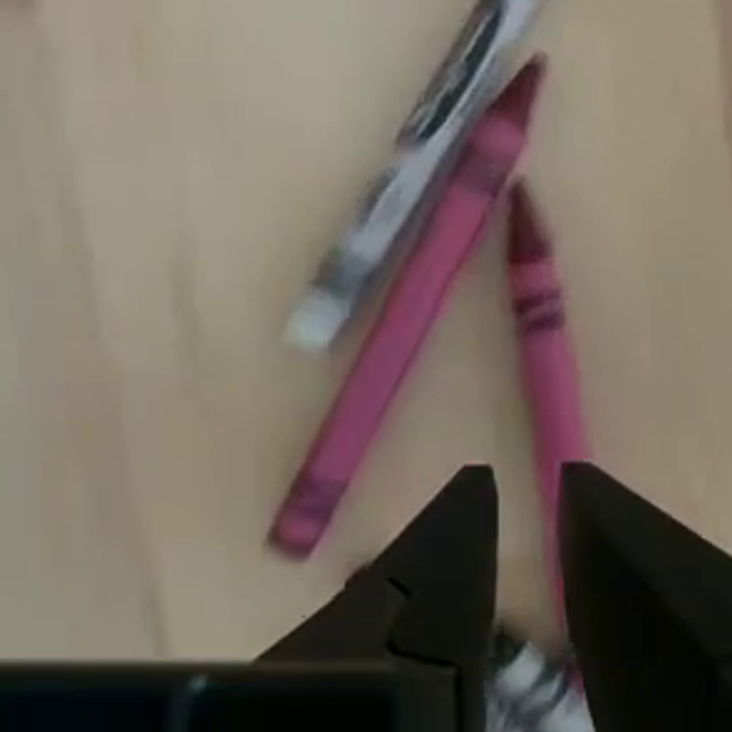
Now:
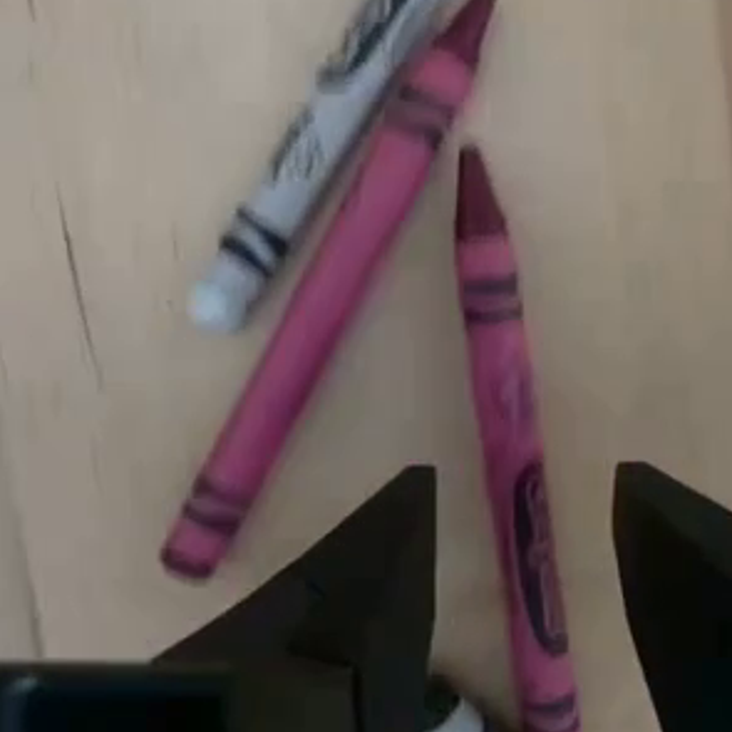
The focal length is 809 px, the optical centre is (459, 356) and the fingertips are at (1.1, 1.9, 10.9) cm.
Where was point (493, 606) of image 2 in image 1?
[546, 568]
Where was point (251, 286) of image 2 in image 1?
[345, 312]
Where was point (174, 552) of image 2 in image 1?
[280, 533]
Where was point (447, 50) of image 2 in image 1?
[503, 115]
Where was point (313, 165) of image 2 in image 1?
[396, 212]
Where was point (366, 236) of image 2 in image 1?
[437, 269]
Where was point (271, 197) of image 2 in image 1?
[359, 239]
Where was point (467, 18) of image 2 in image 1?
[521, 88]
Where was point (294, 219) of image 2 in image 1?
[377, 256]
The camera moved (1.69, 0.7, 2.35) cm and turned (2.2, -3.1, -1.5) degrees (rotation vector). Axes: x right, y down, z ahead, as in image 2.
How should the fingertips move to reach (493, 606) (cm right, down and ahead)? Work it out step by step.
In image 1: (546, 568)
Lens distortion: small
Without the rotation = (546, 568) rotated by (-2.2, 3.1, 1.5) degrees = (586, 606)
Shift in x = 586 − 493 = 93 px
Pixels from centre = 586 − 459 = 127 px
Depth = (focal length × move right − pixels from centre × move ahead) ÷ shift = (809 × 1.69 − 127 × 2.35) ÷ 93 = (1367.21 − 298.45) ÷ 93 = 1068.76 ÷ 93 = 11.5 cm
Right of the camera = (x − centre x) × depth ÷ focal length = (493 − 459) × 11.5 ÷ 809 = 0.5 cm
Down from the camera = (y − centre y) × depth ÷ focal length = (606 − 356) × 11.5 ÷ 809 = 3.6 cm
From the fingertips = (right, down, depth) − fingertips = (0.5, 3.6, 11.5) − (1.1, 1.9, 10.9) = (-0.6, 1.7, 0.6) cm
Would closing now pinch that exact spot? no
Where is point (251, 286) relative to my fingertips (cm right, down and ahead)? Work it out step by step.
In image 1: (345, 312)
Lens distortion: small
Without the rotation = (345, 312) rotated by (-2.2, 3.1, 1.5) degrees = (390, 341)
Shift in x = 390 − 251 = 139 px
Pixels from centre = 390 − 459 = -69 px
Depth = (focal length × move right − pixels from centre × move ahead) ÷ shift = (809 × 1.69 − (-69) × 2.35) ÷ 139 = (1367.21 − (-162.15)) ÷ 139 = 1529.36 ÷ 139 = 11.0 cm
Right of the camera = (x − centre x) × depth ÷ focal length = (251 − 459) × 11.0 ÷ 809 = -2.8 cm
Down from the camera = (y − centre y) × depth ÷ focal length = (286 − 356) × 11.0 ÷ 809 = -1.0 cm
From the fingertips = (right, down, depth) − fingertips = (-2.8, -1.0, 11.0) − (1.1, 1.9, 10.9) = (-3.9, -2.9, 0.1) cm
Would closing now pinch that exact spot? no
